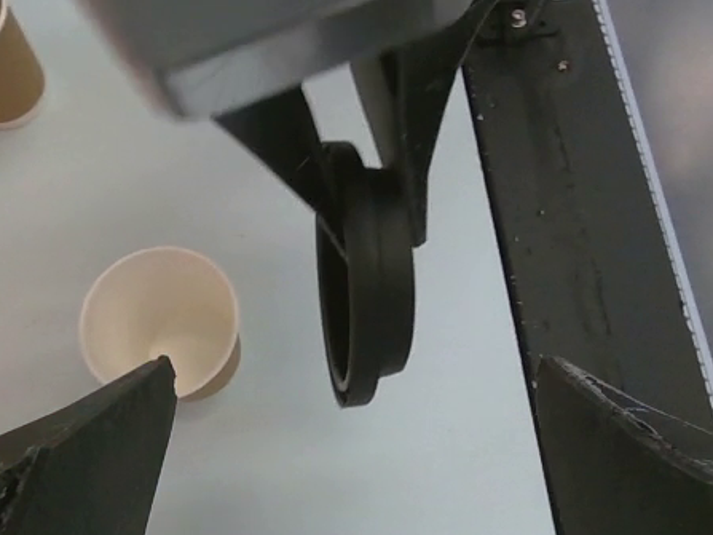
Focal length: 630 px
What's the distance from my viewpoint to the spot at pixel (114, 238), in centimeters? 45.7cm
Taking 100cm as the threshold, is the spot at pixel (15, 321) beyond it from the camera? no
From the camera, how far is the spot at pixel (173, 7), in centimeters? 6.4cm
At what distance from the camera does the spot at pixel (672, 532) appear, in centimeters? 8.4cm
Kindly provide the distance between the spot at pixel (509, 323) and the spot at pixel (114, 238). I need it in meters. 0.292m
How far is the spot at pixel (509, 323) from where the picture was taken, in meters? 0.439m
